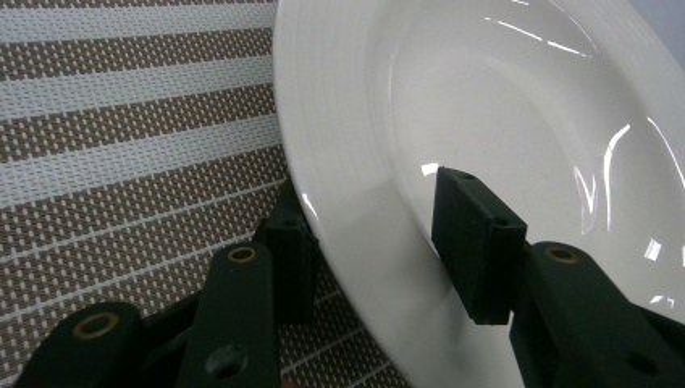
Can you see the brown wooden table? no
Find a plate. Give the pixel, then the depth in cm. column 485, row 97, 14.8 cm
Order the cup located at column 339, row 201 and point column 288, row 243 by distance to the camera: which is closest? not visible
